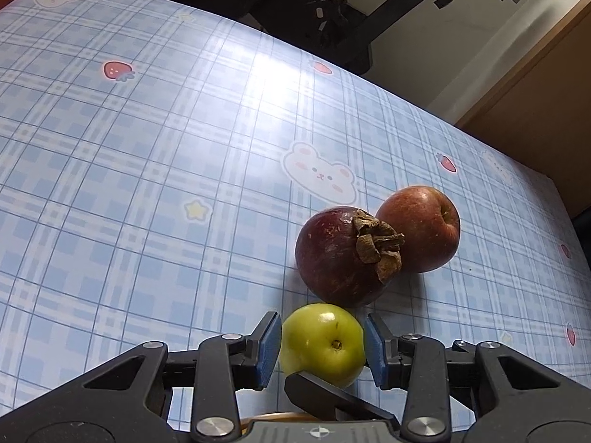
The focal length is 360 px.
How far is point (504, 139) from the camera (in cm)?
59.8
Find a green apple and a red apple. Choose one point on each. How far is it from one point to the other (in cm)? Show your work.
Green apple: at (321, 334), depth ≈ 16.5 cm
Red apple: at (419, 212), depth ≈ 22.6 cm
Difference in the image plane ≈ 8.9 cm
Depth difference = 22.6 - 16.5 = 6.1 cm
Total distance = sqrt(difference in the image plane^2 + depth difference^2) = sqrt(8.9^2 + 6.1^2) = 10.8 cm
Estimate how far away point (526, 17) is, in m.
0.696
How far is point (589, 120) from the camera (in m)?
0.490
